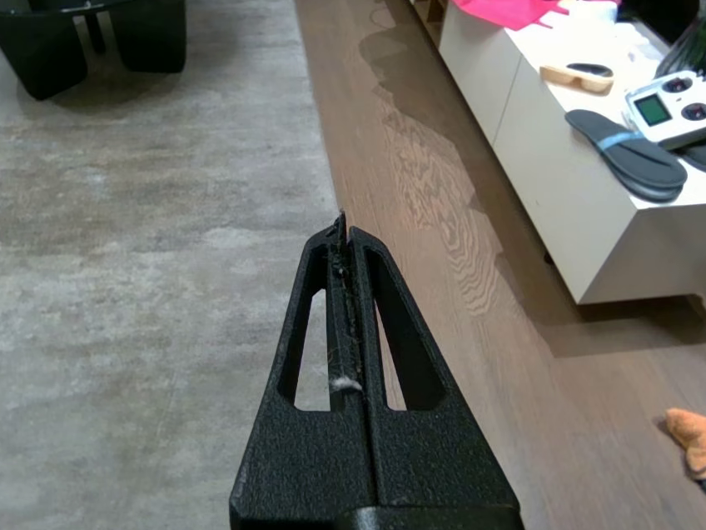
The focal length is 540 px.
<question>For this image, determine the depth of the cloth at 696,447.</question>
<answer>1.13 meters</answer>
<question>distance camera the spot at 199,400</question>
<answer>1.14 meters</answer>
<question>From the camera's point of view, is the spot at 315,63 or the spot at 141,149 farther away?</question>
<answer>The spot at 315,63</answer>
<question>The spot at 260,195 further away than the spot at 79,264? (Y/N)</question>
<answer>Y</answer>
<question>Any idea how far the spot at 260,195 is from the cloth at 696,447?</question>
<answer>1.20 meters</answer>
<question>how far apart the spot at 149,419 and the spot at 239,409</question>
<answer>0.19 meters</answer>
